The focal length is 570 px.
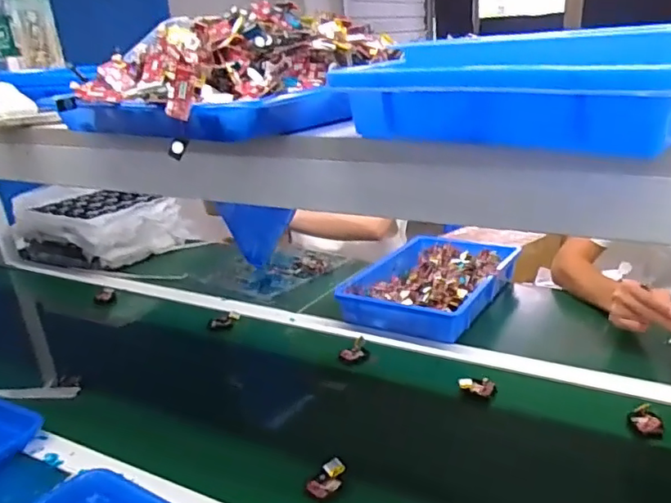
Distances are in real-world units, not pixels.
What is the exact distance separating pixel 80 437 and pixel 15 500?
206 mm

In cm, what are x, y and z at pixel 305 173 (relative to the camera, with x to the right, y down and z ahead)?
(-2.0, -5.4, 41.6)

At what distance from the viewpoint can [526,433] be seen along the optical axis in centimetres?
76.4

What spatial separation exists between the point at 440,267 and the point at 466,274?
5.1 centimetres

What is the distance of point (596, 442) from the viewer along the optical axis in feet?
2.449

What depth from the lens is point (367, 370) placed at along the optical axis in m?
0.904

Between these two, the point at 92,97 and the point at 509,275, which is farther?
the point at 509,275

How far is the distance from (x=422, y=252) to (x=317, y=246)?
31.8cm

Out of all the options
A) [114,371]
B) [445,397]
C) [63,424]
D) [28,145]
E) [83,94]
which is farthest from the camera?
[114,371]

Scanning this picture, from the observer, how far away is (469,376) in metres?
0.791

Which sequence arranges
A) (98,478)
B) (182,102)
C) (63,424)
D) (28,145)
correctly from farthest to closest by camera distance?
(63,424)
(98,478)
(28,145)
(182,102)

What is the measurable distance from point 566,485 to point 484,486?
0.114 m

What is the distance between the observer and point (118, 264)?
1.372m

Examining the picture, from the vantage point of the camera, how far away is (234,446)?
101.9 centimetres

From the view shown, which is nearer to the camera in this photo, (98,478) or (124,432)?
(98,478)

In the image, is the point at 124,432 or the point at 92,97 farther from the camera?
the point at 124,432

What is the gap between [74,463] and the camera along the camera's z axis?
0.754 metres

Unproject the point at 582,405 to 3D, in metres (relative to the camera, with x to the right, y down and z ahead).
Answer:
(0.346, 0.216, 0.754)

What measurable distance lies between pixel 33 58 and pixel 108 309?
53.3 centimetres

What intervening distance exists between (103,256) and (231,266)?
0.948 feet

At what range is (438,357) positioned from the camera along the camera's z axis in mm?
812

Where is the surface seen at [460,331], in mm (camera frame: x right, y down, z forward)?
(205, 132, 905)

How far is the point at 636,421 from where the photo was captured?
672 mm
